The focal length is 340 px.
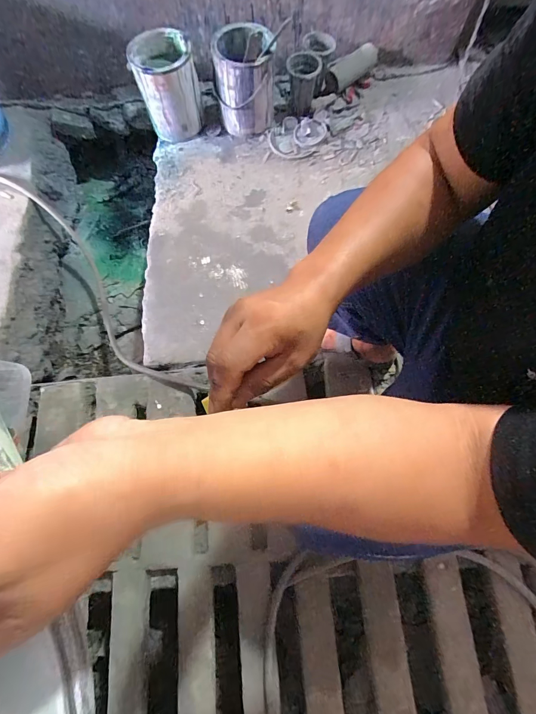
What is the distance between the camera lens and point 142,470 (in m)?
0.143

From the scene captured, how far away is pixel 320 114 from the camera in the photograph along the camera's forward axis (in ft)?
3.407

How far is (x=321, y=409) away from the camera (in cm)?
21.2

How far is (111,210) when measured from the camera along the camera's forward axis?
1.287 metres

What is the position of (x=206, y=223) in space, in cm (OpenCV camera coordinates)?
(-17.5, -37.9, 95.9)

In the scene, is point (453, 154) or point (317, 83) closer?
point (453, 154)

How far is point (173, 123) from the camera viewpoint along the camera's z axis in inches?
39.03

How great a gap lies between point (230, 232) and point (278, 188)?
8.20 inches

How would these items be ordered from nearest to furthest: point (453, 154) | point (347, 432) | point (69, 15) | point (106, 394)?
1. point (347, 432)
2. point (453, 154)
3. point (106, 394)
4. point (69, 15)

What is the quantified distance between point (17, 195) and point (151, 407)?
31.88 inches

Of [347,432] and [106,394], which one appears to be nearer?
[347,432]

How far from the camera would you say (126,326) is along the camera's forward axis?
1114 mm

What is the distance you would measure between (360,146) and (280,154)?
0.242 meters

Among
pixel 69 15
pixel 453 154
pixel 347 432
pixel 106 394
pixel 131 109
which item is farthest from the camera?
pixel 131 109

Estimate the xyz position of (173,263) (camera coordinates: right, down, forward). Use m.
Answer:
(-0.253, -0.251, 0.908)

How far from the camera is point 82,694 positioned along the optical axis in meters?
0.166

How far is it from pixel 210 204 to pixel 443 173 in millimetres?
775

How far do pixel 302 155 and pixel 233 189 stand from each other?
0.802ft

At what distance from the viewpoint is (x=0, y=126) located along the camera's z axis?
3.412 feet

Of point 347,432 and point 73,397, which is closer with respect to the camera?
point 347,432

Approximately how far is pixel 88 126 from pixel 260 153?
651mm

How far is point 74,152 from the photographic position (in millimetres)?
1261

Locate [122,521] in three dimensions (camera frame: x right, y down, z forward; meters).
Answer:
(-0.058, 0.065, 0.134)
